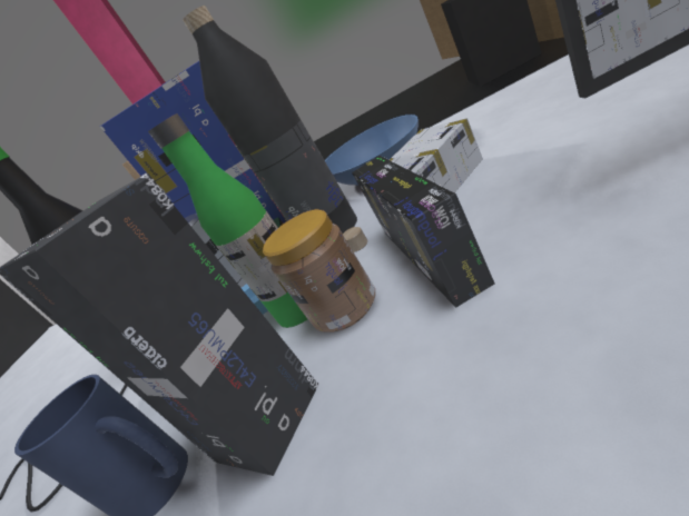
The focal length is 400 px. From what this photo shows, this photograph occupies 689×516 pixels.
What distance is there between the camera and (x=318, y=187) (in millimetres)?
515

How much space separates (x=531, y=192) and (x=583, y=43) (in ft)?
0.48

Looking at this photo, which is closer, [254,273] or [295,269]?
[295,269]

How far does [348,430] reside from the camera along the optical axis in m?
0.28

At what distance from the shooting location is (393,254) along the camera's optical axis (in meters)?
0.45

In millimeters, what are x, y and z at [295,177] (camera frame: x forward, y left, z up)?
(500, 61, 101)

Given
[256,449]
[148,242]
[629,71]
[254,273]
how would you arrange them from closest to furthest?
[148,242] < [256,449] < [629,71] < [254,273]

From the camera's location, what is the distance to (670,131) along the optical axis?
37.1 cm

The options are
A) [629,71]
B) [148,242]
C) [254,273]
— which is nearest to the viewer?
[148,242]

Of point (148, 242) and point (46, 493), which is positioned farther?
point (46, 493)

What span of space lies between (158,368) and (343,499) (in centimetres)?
13.6

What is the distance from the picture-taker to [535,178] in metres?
0.42

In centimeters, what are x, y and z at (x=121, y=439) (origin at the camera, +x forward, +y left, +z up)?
(29.6, 16.4, -13.4)

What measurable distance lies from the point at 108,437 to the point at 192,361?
4.26 inches

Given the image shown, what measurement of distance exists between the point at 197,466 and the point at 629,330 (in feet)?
1.08

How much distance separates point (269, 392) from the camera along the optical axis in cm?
29.3

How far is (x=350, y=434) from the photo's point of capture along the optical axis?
280mm

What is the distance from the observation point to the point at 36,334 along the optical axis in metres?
0.96

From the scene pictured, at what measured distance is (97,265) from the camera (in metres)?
0.21

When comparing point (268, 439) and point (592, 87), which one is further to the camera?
point (592, 87)

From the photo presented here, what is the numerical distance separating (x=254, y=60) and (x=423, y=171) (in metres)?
0.23

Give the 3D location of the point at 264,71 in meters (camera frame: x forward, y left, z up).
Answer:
(0.461, 0.092, 0.215)

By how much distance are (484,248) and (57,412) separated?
0.39 meters
